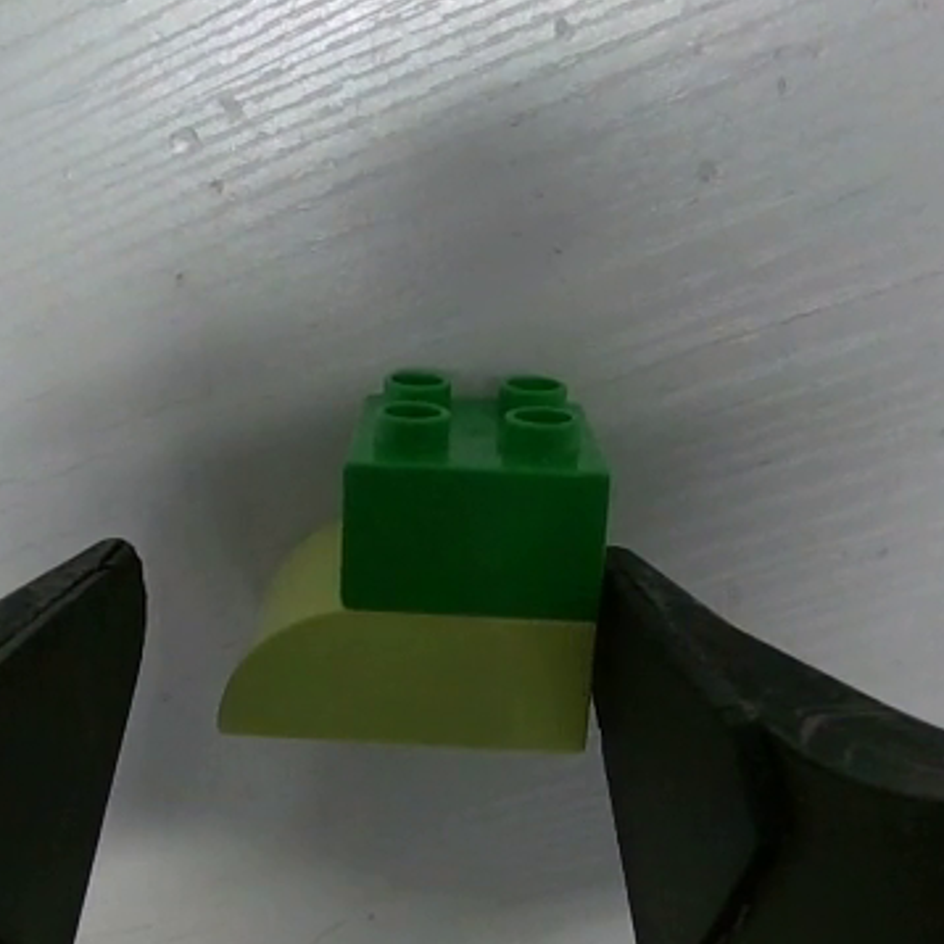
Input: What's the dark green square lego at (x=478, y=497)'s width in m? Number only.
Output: 0.031
